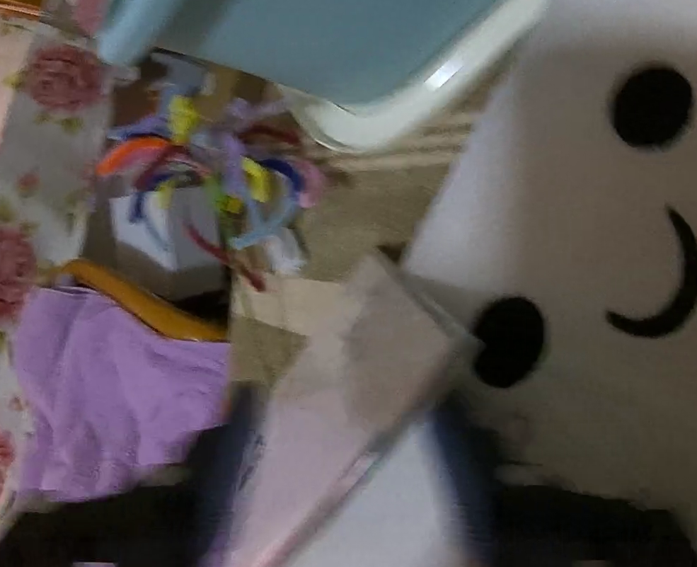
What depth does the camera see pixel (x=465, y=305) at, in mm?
The depth is 129 millimetres.
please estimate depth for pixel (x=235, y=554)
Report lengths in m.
Somewhere near 0.139 metres.
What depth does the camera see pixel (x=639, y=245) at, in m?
Maybe 0.088 metres.
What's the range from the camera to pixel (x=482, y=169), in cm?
Roughly 13.8 centimetres.
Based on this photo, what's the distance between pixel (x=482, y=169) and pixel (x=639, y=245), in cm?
My estimate is 6.4 centimetres.
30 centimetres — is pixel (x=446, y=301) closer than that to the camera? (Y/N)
Y
